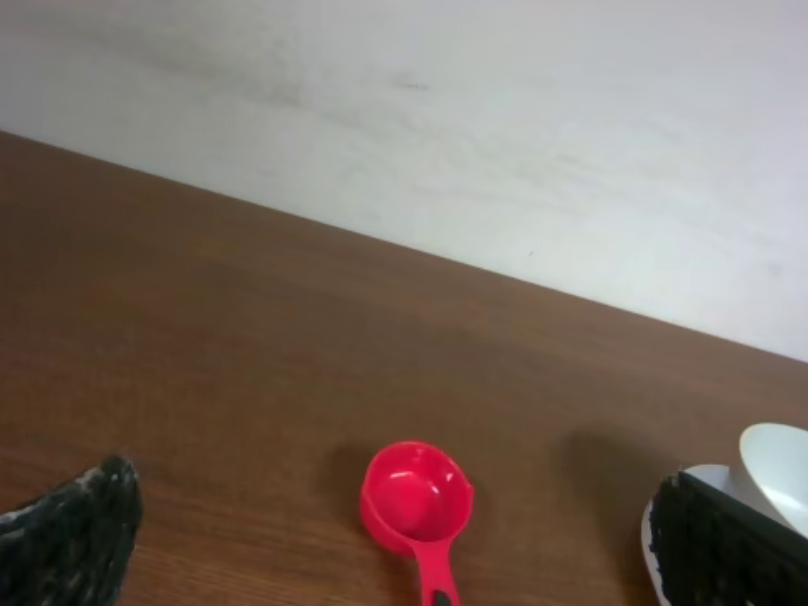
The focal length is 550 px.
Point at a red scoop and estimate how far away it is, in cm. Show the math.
Position in the image: (414, 490)
Edge pixels: (362, 516), (462, 529)
Size in pixels = sqrt((462 - 362)**2 + (529 - 516)**2) = 101 px
Actual size ~ 5.3 cm
Distance = focal length * actual size / size in pixels = 550 * 5.3 / 101 = 28.9 cm
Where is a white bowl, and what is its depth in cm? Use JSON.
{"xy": [803, 480], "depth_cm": 33.4}
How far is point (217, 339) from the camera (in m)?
0.394
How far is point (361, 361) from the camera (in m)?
0.419
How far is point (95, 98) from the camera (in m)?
0.588
